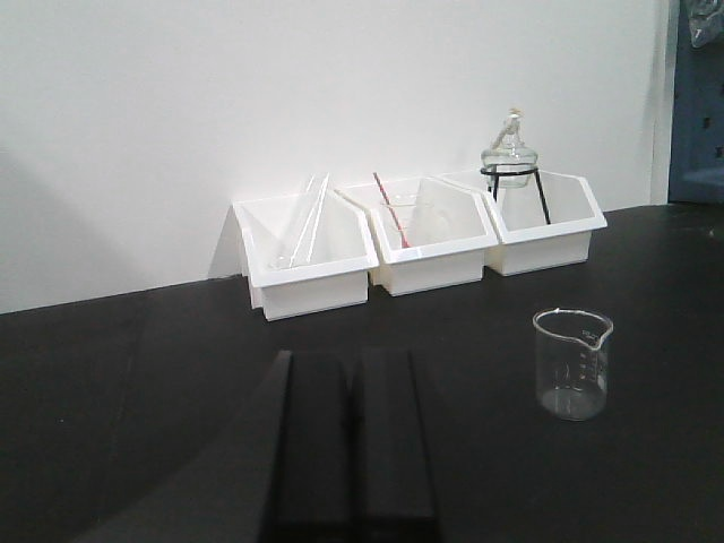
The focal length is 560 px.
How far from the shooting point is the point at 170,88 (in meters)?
0.779

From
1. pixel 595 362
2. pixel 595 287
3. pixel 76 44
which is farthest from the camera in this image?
pixel 76 44

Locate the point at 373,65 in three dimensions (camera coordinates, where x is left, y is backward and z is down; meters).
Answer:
(-0.036, -0.849, -0.275)

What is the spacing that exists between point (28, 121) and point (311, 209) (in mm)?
397

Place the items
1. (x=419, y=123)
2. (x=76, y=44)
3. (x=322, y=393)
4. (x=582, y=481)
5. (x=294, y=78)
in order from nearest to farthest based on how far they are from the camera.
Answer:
(x=322, y=393) → (x=582, y=481) → (x=76, y=44) → (x=294, y=78) → (x=419, y=123)

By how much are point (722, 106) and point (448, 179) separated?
53.9 centimetres

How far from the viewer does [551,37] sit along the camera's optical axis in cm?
91.8

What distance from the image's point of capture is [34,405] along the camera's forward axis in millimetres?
532

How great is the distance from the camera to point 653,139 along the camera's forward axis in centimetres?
102.3

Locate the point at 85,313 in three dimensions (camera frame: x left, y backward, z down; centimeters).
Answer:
(35.8, -75.8, 9.2)

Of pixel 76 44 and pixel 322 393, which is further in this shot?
pixel 76 44

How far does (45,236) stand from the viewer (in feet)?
2.564

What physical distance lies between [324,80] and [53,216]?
1.407 feet

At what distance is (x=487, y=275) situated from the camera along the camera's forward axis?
0.764 metres

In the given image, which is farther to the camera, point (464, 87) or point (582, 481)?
point (464, 87)

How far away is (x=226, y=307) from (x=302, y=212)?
0.655 feet

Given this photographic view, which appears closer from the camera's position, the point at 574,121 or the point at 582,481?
the point at 582,481

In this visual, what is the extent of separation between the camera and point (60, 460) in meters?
0.444

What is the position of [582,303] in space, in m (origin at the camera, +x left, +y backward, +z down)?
(-0.268, -0.649, 0.067)

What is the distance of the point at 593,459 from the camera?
39.3 centimetres

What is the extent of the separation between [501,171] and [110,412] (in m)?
0.573

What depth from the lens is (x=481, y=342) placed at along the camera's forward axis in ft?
1.898

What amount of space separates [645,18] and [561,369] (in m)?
0.789
